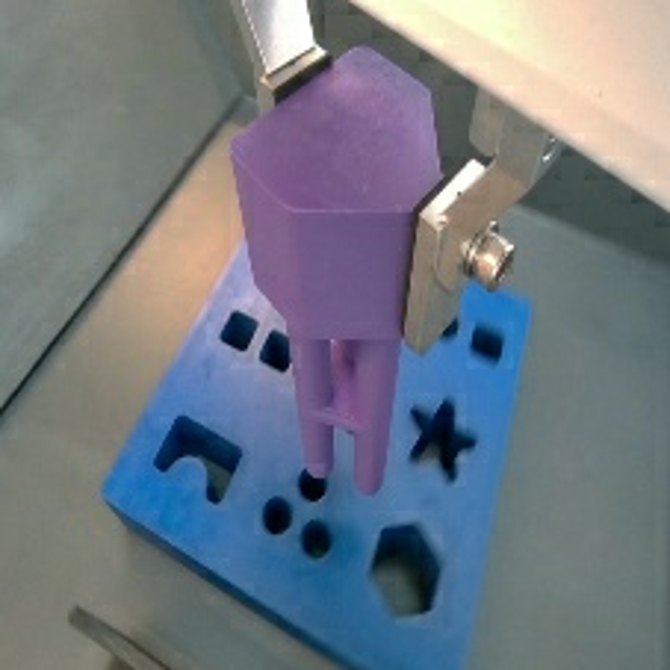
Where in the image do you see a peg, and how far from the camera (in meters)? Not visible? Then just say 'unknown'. 332,219, 0.116 meters
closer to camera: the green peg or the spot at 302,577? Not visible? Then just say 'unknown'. unknown
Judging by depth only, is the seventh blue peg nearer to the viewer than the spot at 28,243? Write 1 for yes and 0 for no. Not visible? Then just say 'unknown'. unknown
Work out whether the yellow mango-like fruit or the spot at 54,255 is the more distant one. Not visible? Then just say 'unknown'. unknown
